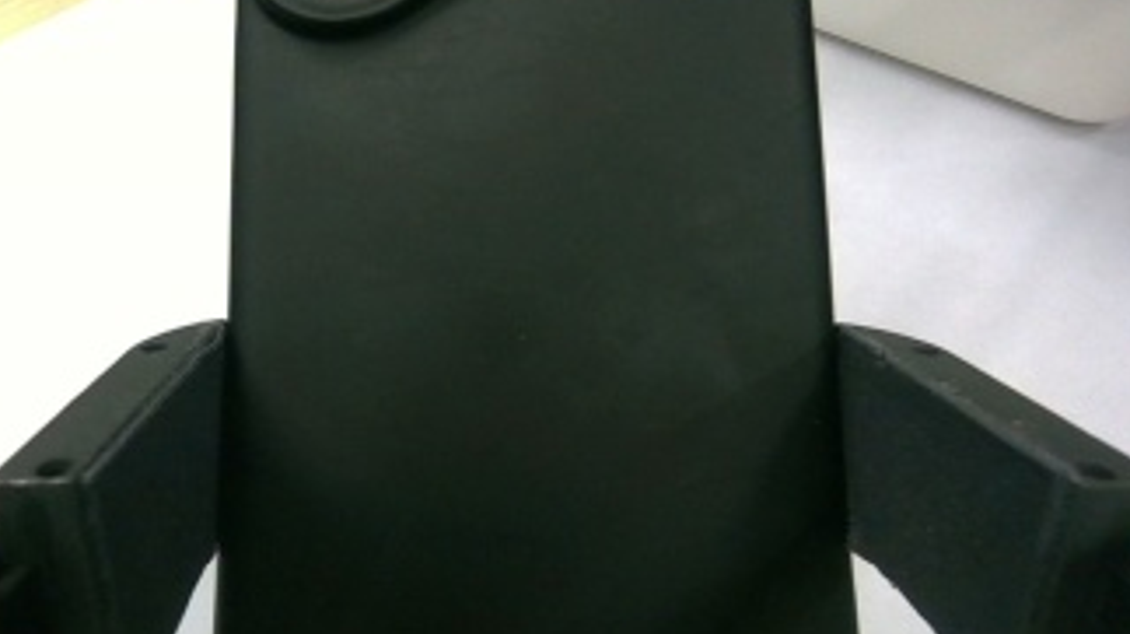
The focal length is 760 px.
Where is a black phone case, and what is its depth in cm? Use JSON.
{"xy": [533, 530], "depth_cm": 8.7}
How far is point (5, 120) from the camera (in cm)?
30.1
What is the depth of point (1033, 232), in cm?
24.2
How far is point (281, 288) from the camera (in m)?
0.089
